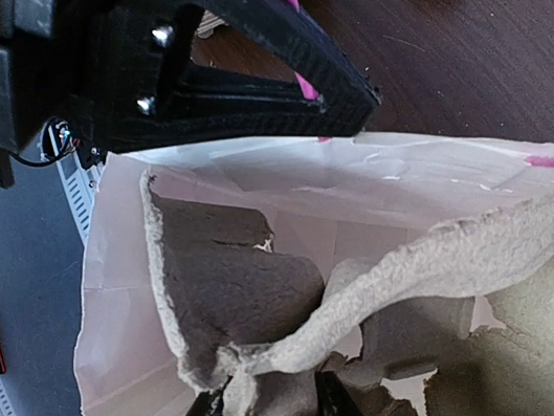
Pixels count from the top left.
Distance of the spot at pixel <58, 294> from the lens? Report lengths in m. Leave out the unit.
0.44

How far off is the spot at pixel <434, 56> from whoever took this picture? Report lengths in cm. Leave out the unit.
37

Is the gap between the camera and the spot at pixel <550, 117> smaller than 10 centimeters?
No

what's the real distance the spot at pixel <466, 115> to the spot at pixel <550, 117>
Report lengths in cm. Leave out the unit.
11

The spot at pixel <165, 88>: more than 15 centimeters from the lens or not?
No

